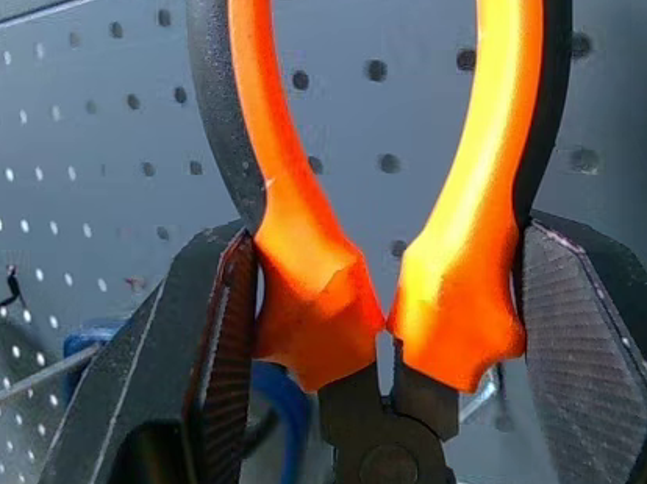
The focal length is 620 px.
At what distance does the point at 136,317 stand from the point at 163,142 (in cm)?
14.9

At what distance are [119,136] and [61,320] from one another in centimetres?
11.0

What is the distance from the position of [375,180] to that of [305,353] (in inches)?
3.54

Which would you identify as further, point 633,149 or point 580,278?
point 633,149

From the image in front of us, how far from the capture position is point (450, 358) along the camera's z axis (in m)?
0.09

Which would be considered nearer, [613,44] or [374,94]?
[613,44]

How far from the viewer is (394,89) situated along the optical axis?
15.9 cm

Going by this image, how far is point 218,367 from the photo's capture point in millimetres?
69

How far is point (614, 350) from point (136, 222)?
0.20m

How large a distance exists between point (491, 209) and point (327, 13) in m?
0.10

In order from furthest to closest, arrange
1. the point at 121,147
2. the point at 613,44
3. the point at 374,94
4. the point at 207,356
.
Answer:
the point at 121,147, the point at 374,94, the point at 613,44, the point at 207,356

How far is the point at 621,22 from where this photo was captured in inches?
5.00

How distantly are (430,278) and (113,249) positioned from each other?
0.627 ft

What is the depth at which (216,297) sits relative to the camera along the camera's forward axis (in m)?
0.07

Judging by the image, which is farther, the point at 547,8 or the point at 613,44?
the point at 613,44

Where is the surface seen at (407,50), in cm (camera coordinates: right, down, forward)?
(2.1, -4.9, 15.3)

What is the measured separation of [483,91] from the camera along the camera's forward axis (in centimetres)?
8.3

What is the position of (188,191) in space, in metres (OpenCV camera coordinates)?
(-0.047, -0.018, 0.213)

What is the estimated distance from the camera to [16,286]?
0.30 meters

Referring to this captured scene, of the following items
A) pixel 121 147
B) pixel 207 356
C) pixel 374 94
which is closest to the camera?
pixel 207 356

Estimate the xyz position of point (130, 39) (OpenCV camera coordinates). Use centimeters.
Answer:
(-6.6, -7.0, 20.7)

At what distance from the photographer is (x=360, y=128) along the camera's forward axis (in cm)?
16.8

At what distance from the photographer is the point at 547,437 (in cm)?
8.6
